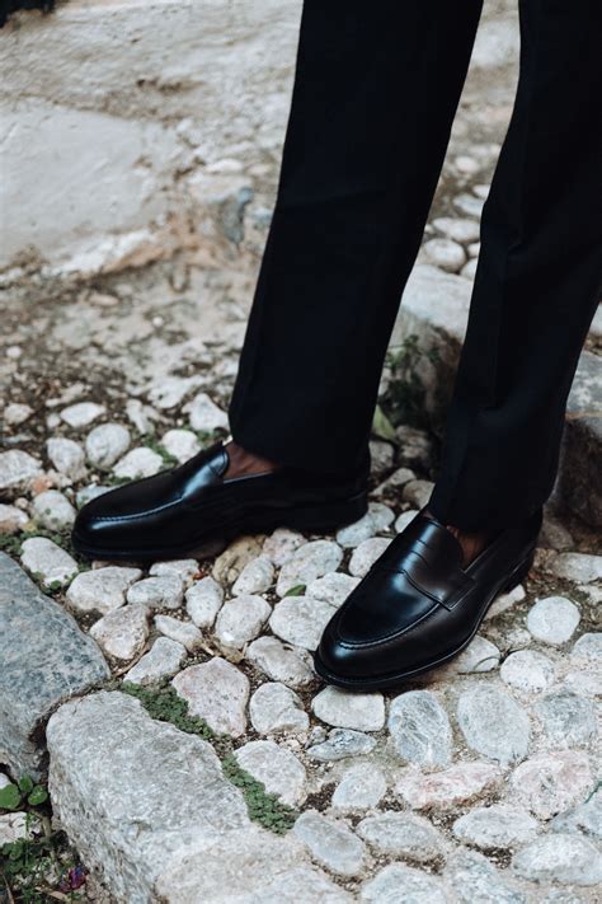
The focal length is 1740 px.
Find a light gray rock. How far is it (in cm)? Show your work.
Pixel: (495, 827)
Edge pixels: (454, 828), (537, 827)
Size in pixels = √((537 − 454)² + (828 − 827)²) = 83 px
Real size ≈ 6.8 cm
Distance = focal length × real size / size in pixels = 1740 × 6.8 / 83 = 142.6 cm
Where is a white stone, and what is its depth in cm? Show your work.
Pixel: (102, 589)
Edge pixels: (69, 602), (141, 572)
Size in pixels = √((141 − 69)² + (602 − 572)²) = 78 px
Real size ≈ 7.5 cm
Distance = focal length × real size / size in pixels = 1740 × 7.5 / 78 = 167.3 cm
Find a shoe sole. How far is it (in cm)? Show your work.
Pixel: (245, 525)
Edge pixels: (80, 553), (367, 507)
Size in pixels = √((367 − 80)² + (553 − 507)²) = 291 px
Real size ≈ 28.8 cm
Distance = focal length × real size / size in pixels = 1740 × 28.8 / 291 = 172.2 cm
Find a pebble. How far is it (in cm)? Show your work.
Pixel: (446, 785)
Edge pixels: (396, 792), (501, 777)
Size in pixels = √((501 − 396)² + (792 − 777)²) = 106 px
Real size ≈ 8.8 cm
Distance = focal length × real size / size in pixels = 1740 × 8.8 / 106 = 144.5 cm
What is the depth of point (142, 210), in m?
2.114
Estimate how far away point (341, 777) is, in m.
1.461
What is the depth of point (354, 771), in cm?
146.3
